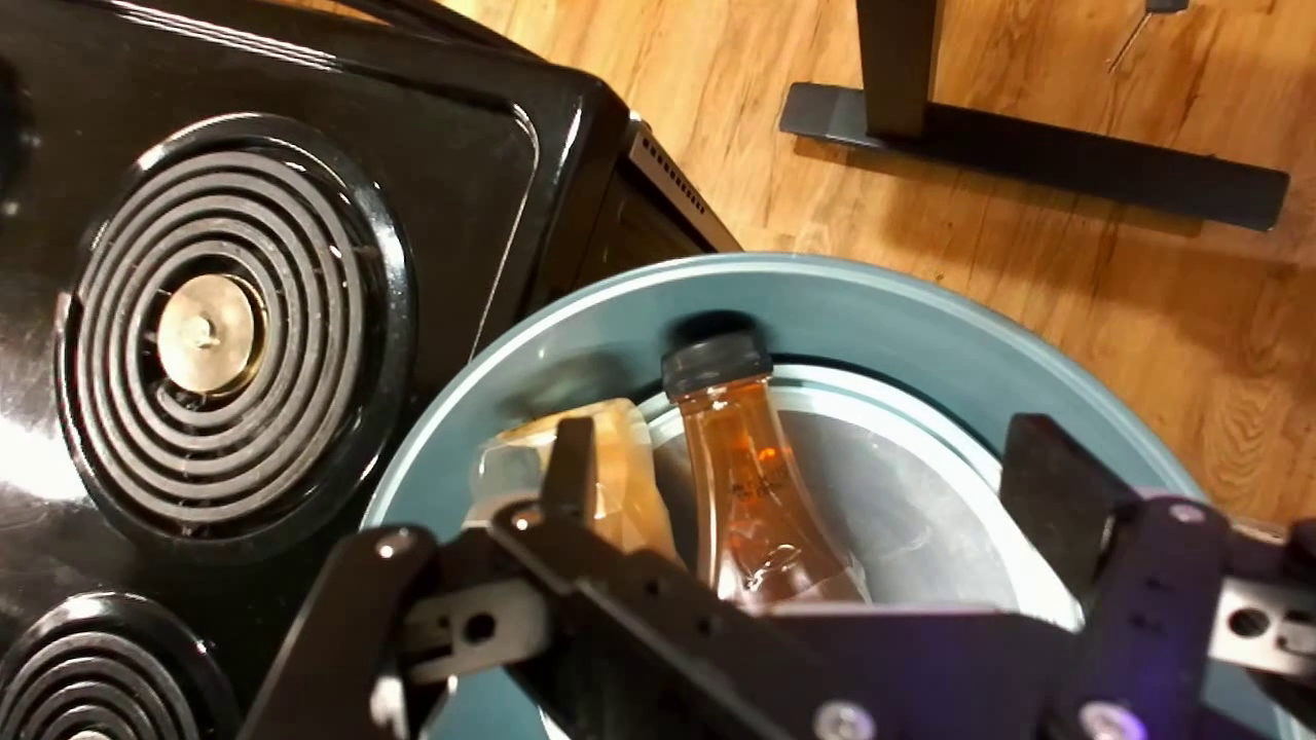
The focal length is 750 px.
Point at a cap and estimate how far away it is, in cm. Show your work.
Position in the image: (716, 366)
Edge pixels: (663, 379), (765, 349)
Size in the image = √((765 - 663)² + (379 - 349)²) = 106 px
Physical size ≈ 3.9 cm
Depth = focal length × physical size / size in the image = 750 × 3.9 / 106 = 27.6 cm
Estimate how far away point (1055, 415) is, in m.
0.227
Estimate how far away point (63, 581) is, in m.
0.416
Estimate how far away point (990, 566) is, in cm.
28.7
